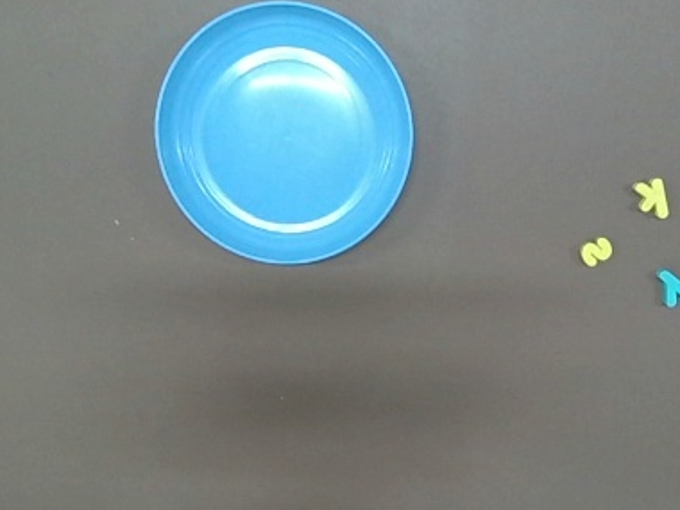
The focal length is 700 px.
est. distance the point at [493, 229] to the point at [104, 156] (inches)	12.6
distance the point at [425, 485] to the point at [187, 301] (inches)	10.4
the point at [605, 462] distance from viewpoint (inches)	23.7
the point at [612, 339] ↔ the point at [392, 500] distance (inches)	9.4
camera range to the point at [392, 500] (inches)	24.1
